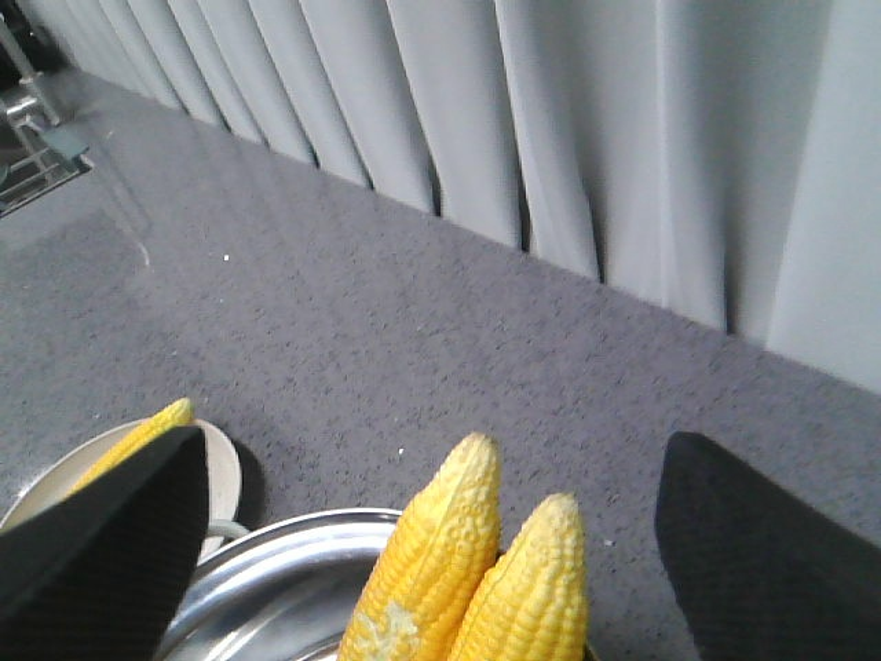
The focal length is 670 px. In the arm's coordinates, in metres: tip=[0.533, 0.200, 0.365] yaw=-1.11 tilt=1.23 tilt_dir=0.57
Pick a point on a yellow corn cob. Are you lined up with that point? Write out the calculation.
Yellow corn cob: at (435, 558)
Spot straight below the gripper: below the picture
Error right in the picture ≈ -0.034 m
Error up in the picture ≈ 0.051 m
Picture right, in the arm's axes = (cos(yaw), sin(yaw)) = (cos(-1.11), sin(-1.11)) = (0.445, -0.896)
Picture up, in the arm's axes = (-sin(yaw), cos(yaw)) = (0.896, 0.445)
Move = error right × picture right + error up × picture up = -0.034 × (0.445, -0.896) + 0.051 × (0.896, 0.445) = (0.031, 0.053) m
New position = tip + move = (0.533, 0.200) + (0.031, 0.053) = (0.564, 0.253) m
Length of the move = √(0.031² + 0.053²) = 0.061 m
Lined up (within 0.02 m)? 0.061 ≥ 0.02, so no
